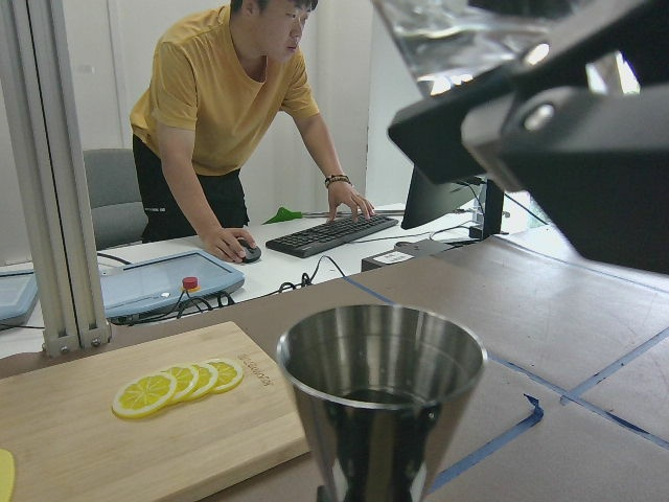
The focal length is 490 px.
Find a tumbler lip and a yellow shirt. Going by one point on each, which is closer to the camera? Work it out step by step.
Tumbler lip: at (282, 355), depth: about 14.0 cm
Yellow shirt: at (203, 93), depth: about 135.6 cm
Depths: 14.0 < 135.6
Closer to the camera: tumbler lip
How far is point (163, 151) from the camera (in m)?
1.32
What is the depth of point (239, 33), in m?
1.35
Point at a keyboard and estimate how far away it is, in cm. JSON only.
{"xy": [317, 240], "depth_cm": 128.9}
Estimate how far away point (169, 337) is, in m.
0.57
